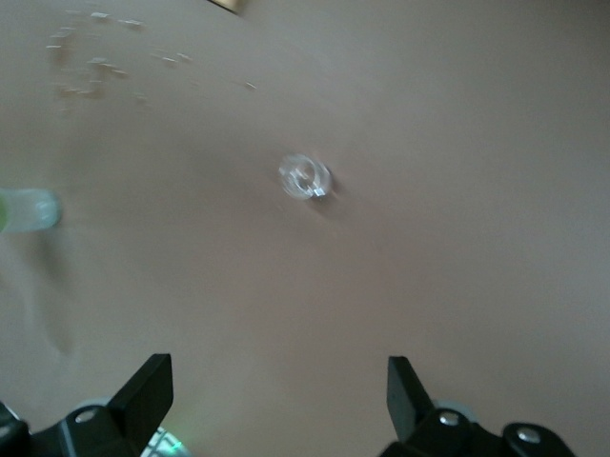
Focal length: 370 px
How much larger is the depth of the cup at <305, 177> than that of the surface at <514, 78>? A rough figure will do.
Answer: Depth difference is 9cm.
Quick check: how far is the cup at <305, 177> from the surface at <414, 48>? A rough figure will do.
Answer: The distance is about 20cm.
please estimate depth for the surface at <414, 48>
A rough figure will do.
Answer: It's about 43cm away.
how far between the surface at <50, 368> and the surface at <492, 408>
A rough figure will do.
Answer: Roughly 77cm.
